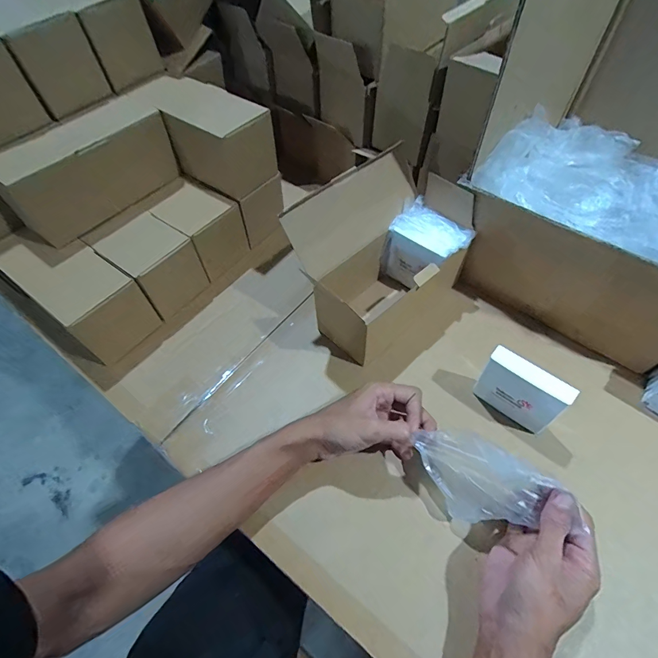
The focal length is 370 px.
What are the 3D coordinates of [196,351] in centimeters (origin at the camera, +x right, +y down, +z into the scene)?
(-18.1, 3.0, 51.0)

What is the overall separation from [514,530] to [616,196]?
0.448 metres

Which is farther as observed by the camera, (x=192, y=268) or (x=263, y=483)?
(x=192, y=268)

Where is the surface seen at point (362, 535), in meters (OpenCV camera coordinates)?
(0.035, 0.217, 0.391)

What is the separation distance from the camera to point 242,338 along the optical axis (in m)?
0.522

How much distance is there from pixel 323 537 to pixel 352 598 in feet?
0.195

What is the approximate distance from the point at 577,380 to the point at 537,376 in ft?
0.452

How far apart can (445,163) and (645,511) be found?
1.682 ft

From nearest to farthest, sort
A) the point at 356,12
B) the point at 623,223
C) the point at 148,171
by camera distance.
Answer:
the point at 623,223
the point at 356,12
the point at 148,171

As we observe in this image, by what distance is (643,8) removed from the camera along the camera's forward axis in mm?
474

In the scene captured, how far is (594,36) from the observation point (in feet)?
1.643

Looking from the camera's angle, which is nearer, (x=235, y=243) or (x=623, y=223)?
(x=623, y=223)

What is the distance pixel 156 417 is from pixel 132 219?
0.921 ft

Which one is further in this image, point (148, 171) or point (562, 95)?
point (148, 171)

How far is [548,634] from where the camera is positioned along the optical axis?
28.2 cm

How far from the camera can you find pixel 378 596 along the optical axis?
363 millimetres

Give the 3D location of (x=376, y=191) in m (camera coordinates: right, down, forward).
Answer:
(0.060, -0.173, 0.468)

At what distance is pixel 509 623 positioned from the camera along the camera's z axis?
11.40 inches

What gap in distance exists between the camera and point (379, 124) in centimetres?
57.4

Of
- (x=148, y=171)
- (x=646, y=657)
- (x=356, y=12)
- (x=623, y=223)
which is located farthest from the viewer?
(x=148, y=171)

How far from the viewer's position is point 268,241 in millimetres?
644

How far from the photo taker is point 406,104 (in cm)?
52.6

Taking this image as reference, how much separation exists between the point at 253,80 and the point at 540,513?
840 millimetres
